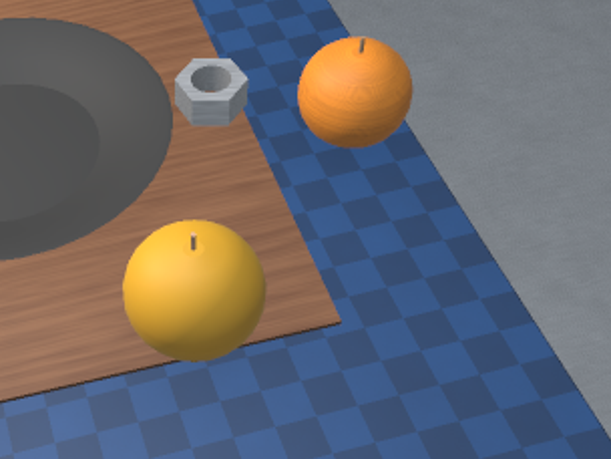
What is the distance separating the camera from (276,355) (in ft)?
1.65

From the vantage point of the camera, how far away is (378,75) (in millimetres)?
562

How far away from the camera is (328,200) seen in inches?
22.62

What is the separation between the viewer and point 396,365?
50.4 centimetres

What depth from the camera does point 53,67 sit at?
0.62 m

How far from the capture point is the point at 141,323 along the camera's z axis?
45.8 centimetres

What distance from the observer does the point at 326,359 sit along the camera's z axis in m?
0.50

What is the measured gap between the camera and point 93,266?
20.73 inches
